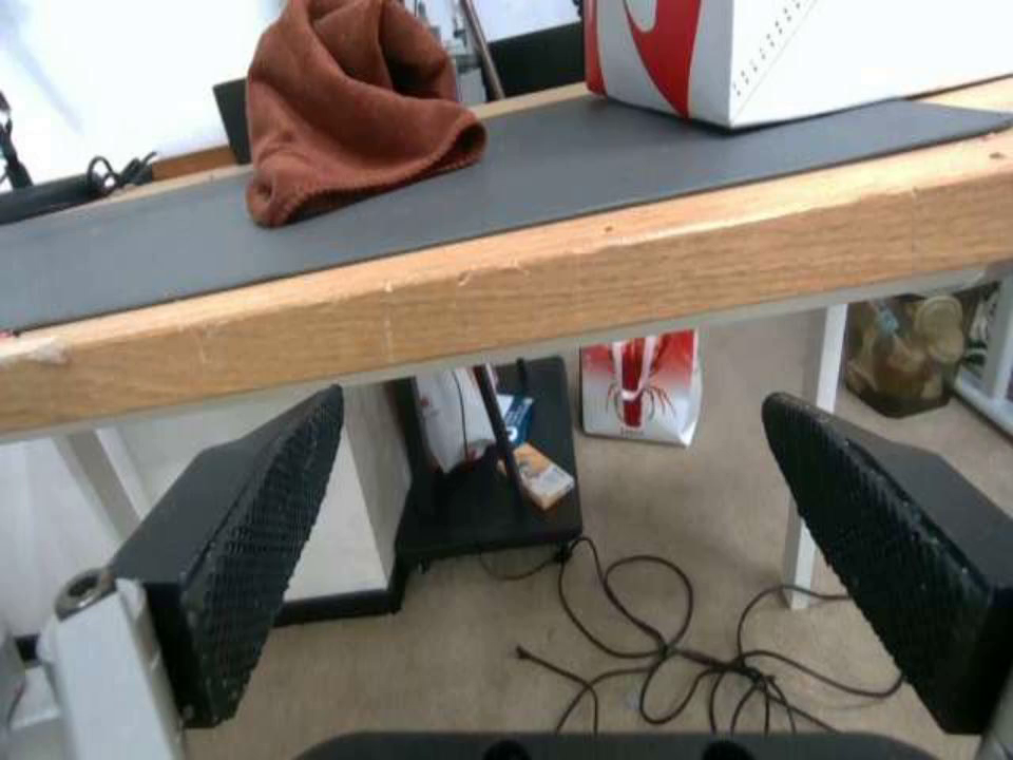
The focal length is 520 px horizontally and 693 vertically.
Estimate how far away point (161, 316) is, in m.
0.19
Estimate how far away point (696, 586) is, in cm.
105.5
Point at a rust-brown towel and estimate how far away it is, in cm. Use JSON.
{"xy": [357, 117], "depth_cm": 30.0}
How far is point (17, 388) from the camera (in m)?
0.18
